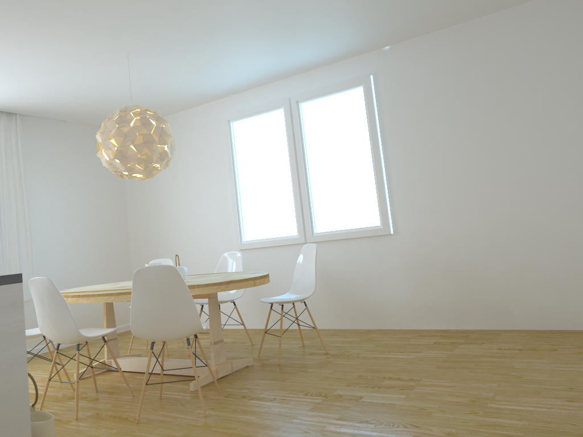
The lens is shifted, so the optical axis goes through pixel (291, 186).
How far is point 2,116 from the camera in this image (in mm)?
5581

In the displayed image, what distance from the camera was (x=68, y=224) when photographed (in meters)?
6.13

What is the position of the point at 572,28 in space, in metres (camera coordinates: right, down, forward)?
(2.25, -1.27, 4.04)

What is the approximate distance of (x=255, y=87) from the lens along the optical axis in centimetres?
572

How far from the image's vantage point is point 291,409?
2881 mm

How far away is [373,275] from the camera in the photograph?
492cm

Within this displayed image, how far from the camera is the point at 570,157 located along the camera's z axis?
403cm

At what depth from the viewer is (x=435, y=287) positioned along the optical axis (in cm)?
459

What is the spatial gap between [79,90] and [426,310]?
405 centimetres

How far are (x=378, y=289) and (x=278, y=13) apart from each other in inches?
107

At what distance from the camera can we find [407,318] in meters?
4.72

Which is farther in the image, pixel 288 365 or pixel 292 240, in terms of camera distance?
pixel 292 240

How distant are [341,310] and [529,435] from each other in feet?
9.63

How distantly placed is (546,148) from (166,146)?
313 cm

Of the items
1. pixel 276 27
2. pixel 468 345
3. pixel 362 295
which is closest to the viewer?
pixel 468 345

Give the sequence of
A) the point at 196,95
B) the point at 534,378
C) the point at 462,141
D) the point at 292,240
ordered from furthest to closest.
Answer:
the point at 196,95 > the point at 292,240 > the point at 462,141 > the point at 534,378

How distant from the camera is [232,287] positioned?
11.3 ft

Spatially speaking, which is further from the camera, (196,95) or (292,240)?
(196,95)

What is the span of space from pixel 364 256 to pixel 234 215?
64.8 inches

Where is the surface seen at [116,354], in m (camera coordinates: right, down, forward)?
(-1.55, 1.49, 4.47)

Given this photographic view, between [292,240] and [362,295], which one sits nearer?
[362,295]

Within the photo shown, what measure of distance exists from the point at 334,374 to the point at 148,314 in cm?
137

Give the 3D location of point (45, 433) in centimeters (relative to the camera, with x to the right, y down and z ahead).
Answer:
(-104, 105, 214)
